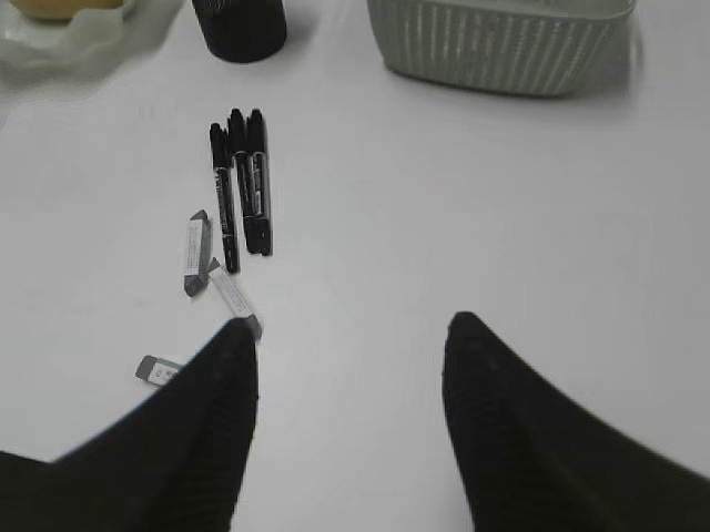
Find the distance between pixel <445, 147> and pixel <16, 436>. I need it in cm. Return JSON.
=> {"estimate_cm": 35.1}
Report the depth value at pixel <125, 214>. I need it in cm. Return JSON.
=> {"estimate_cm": 40.9}
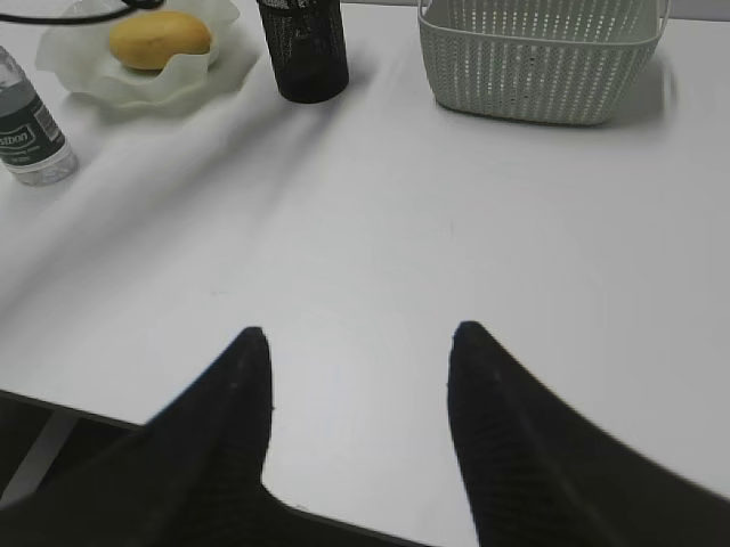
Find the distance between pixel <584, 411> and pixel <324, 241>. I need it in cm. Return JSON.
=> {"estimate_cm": 22.3}
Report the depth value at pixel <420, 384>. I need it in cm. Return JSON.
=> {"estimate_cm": 36.3}
